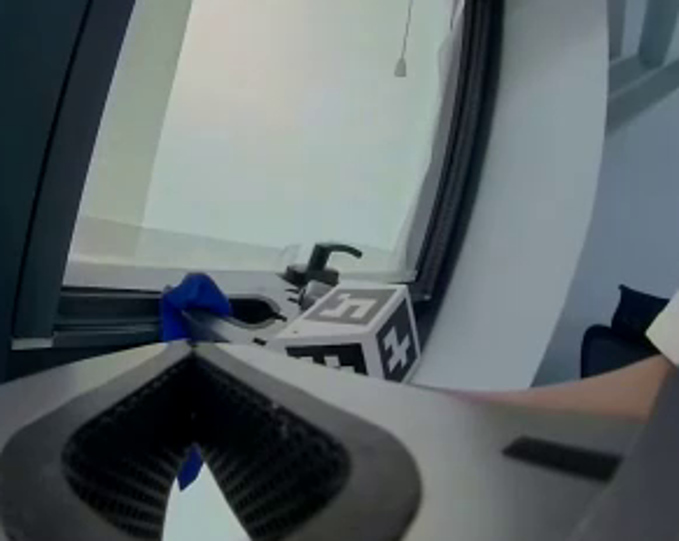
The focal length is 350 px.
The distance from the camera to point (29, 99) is 12.4 cm.
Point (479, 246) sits 88.1 cm from the camera.
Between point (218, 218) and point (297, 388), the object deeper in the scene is point (218, 218).
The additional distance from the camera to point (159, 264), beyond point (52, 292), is 16.2 cm.
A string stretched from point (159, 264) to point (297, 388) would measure 33.4 cm.
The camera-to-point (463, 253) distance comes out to 90.3 cm.
